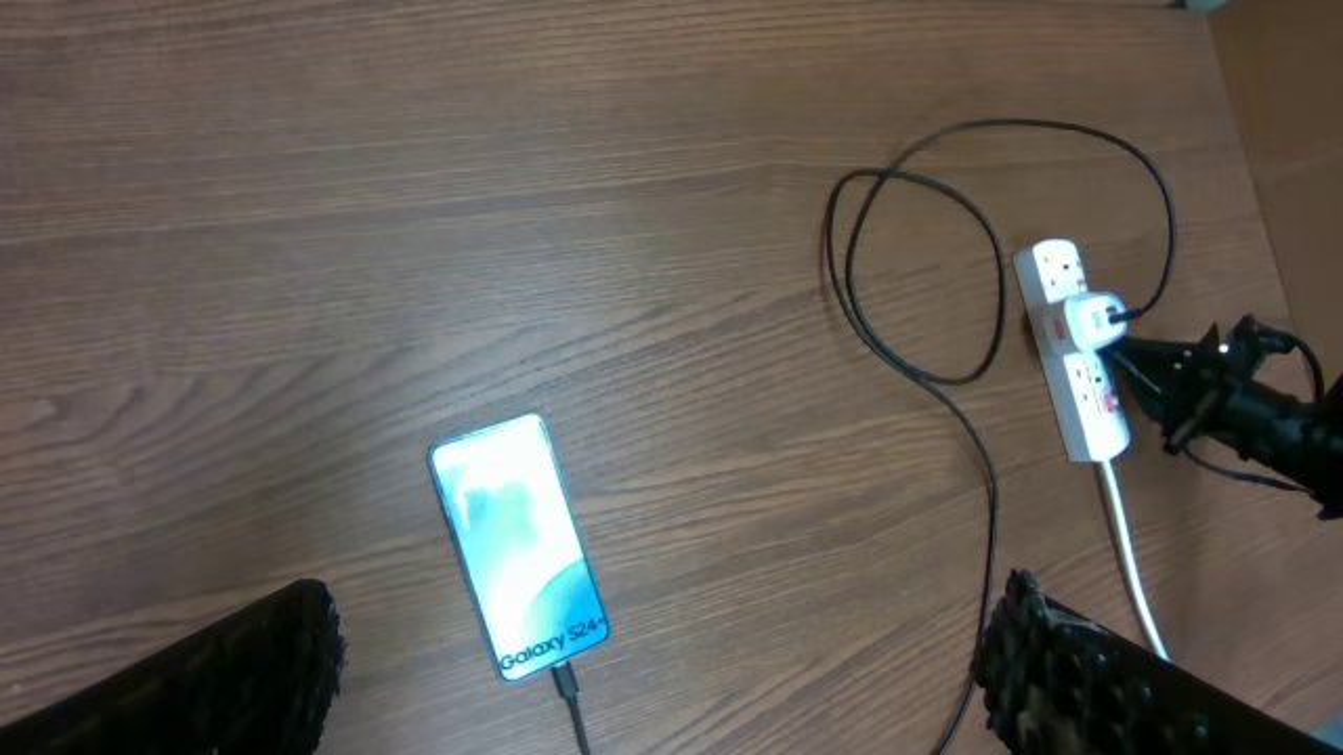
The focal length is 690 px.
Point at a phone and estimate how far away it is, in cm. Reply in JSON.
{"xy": [496, 468], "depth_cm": 44.1}
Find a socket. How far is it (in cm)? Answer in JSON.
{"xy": [1094, 426], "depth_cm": 61.8}
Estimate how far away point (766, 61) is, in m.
0.575
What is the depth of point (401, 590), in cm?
41.9
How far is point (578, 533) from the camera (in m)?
0.457
